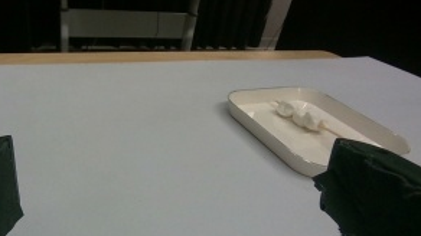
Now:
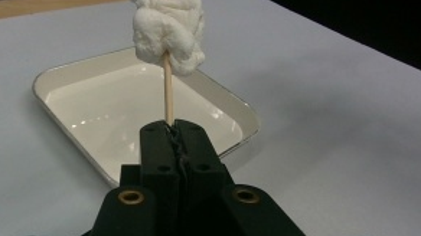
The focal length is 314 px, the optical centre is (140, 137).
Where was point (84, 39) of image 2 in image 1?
[248, 80]
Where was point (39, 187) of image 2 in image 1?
[239, 156]
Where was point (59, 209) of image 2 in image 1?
[255, 169]
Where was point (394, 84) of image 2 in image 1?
out of view
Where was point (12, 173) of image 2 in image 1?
[219, 145]
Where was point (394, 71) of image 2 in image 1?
out of view
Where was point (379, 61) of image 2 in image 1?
out of view
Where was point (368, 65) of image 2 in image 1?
out of view
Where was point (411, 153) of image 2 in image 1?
out of view
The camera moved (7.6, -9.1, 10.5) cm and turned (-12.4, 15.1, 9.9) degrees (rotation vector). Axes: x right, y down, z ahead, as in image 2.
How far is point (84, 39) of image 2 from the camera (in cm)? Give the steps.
Match in image 1: (248, 80)
Lens distortion: small
With the camera's turn undone = (248, 80) rotated by (12.4, -15.1, -9.9) degrees = (148, -1)
Parallax in x = 148 − 84 = 64 px
Pixels from centre = 148 − 140 = 8 px
Depth = (focal length × move right − pixels from centre × move ahead) ÷ parallax = (314 × 7.6 − 8 × 10.5) ÷ 64 = (2386.4 − 84) ÷ 64 = 2302.4 ÷ 64 = 36.0 cm
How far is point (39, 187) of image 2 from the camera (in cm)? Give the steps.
Match in image 1: (239, 156)
Lens distortion: small
With the camera's turn undone = (239, 156) rotated by (12.4, -15.1, -9.9) degrees = (150, 78)
Parallax in x = 150 − 39 = 111 px
Pixels from centre = 150 − 140 = 10 px
Depth = (focal length × move right − pixels from centre × move ahead) ÷ parallax = (314 × 7.6 − 10 × 10.5) ÷ 111 = (2386.4 − 105) ÷ 111 = 2281.4 ÷ 111 = 20.6 cm
